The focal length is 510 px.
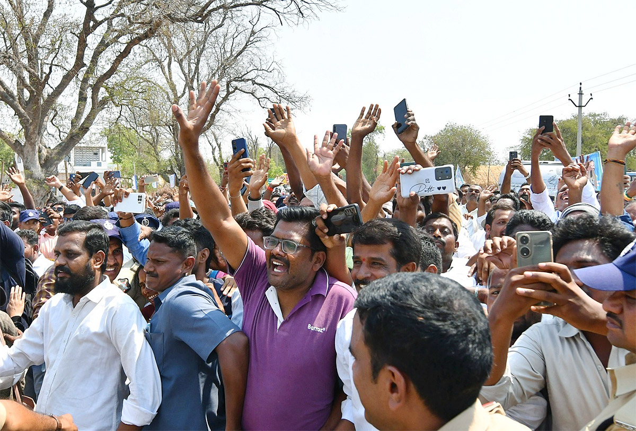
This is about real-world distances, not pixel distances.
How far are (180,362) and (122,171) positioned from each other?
174 feet

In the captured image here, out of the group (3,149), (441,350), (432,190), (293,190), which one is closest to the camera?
(441,350)

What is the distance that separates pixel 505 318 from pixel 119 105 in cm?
1475

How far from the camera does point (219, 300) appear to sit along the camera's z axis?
3.23 meters

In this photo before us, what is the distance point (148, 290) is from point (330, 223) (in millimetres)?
1397

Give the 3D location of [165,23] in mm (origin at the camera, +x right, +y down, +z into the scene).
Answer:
(-4172, -5228, 14031)

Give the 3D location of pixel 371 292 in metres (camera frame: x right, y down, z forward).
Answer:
(0.15, 0.22, 1.45)

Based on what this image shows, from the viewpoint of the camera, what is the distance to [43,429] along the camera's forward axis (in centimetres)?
209

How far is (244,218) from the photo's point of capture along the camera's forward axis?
3.85m

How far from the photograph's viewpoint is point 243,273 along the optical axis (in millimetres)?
2623

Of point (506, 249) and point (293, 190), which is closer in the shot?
point (506, 249)

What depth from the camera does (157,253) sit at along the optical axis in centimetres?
294

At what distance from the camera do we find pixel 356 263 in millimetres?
2723

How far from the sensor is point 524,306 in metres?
1.66

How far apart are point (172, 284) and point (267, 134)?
1.46 m

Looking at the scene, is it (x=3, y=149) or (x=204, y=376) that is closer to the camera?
(x=204, y=376)

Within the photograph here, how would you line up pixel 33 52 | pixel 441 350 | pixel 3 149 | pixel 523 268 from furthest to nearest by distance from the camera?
pixel 3 149, pixel 33 52, pixel 523 268, pixel 441 350

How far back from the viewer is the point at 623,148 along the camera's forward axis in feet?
11.9

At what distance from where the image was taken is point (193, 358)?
8.13 ft

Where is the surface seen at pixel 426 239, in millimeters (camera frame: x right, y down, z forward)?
(658, 143, 3121)

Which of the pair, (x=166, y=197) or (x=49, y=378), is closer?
(x=49, y=378)

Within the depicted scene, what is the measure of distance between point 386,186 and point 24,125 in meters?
13.1

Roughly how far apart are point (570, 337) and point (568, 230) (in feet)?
1.57
